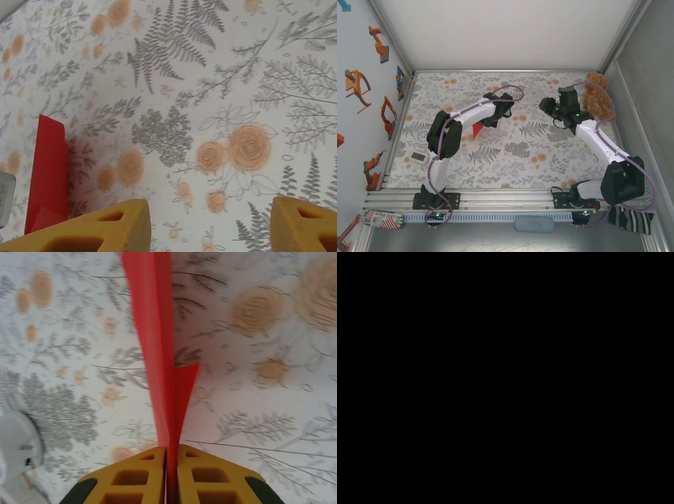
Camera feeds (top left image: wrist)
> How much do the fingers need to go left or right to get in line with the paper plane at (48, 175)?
Left 17.7 cm
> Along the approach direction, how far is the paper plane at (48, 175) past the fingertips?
~22.9 cm
